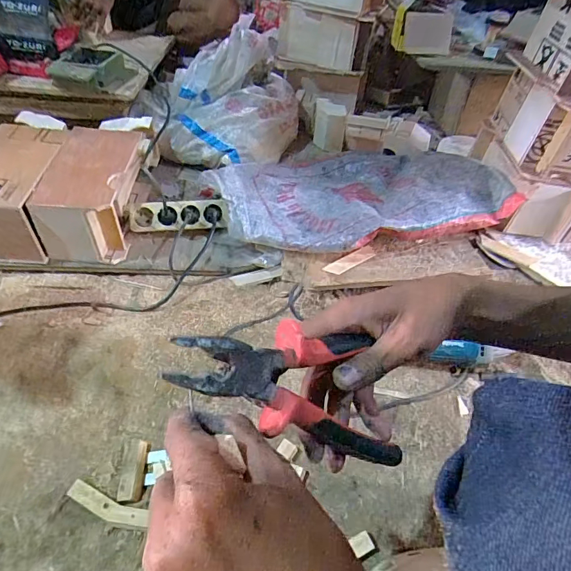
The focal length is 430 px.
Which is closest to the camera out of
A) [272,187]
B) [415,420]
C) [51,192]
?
[415,420]

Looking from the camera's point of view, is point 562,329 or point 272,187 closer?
point 562,329

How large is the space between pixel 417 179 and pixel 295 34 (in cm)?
61.3

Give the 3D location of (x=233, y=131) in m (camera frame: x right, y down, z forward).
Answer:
(-0.118, -0.346, 0.955)

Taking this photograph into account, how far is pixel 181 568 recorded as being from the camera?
16.8 cm

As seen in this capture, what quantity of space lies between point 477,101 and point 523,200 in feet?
1.426

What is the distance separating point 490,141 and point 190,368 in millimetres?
764

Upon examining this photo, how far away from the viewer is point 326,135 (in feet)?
3.477

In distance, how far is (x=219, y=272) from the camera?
816 mm

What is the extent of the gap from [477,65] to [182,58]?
0.804 meters

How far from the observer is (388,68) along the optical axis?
1.200 metres

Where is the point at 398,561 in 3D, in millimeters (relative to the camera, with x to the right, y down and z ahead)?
(126, 305, 471)

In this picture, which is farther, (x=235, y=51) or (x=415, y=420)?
(x=235, y=51)

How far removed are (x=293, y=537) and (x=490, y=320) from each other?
245 mm

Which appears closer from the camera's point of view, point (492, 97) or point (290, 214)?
point (290, 214)

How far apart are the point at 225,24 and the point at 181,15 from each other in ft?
0.383

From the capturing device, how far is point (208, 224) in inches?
33.57

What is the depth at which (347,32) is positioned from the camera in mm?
1130

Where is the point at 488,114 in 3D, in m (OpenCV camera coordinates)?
(0.536, -0.451, 1.124)

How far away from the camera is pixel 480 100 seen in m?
1.091

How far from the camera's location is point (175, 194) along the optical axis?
0.967 m

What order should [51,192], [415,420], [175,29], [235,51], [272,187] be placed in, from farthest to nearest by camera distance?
[175,29] → [235,51] → [272,187] → [51,192] → [415,420]

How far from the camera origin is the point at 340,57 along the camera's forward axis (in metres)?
1.200
